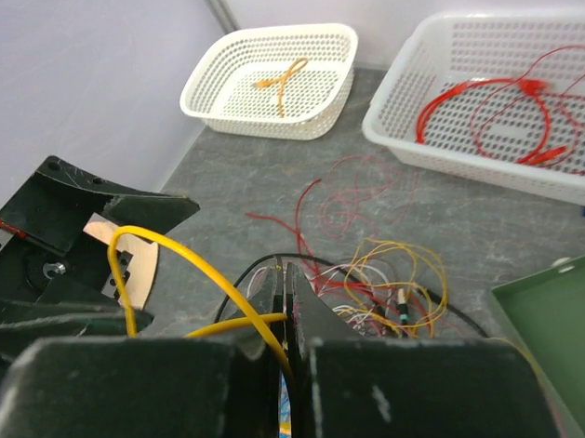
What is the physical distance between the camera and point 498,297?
44.3 cm

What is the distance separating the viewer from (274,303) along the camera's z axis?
9.8 centimetres

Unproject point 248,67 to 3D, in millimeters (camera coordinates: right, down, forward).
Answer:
(-102, -352, 844)

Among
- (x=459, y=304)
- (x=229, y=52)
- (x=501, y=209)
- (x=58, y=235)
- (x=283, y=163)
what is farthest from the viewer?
(x=229, y=52)

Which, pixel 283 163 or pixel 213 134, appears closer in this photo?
pixel 283 163

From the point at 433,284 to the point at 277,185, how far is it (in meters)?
0.32

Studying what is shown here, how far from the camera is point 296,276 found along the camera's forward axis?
125 mm

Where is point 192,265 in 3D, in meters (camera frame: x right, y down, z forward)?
(-0.181, 0.085, 0.660)

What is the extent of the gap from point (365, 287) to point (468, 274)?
0.14 metres

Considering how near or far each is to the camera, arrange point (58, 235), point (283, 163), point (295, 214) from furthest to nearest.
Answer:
point (283, 163) > point (295, 214) > point (58, 235)

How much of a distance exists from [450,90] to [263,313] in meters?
0.63

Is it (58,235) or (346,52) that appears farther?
(346,52)

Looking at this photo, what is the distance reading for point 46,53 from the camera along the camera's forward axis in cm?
59.8

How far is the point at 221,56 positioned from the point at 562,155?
682mm

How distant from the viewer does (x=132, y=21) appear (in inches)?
27.26

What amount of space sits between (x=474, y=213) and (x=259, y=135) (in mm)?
423

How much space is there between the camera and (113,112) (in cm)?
71.9

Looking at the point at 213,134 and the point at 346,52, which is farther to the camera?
the point at 213,134

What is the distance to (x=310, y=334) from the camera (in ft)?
0.26

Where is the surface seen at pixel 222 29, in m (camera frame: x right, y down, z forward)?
(-0.166, -0.452, 0.862)

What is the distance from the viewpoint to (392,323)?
47.8 centimetres

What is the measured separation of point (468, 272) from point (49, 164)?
0.49 meters

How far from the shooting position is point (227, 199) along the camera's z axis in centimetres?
70.2
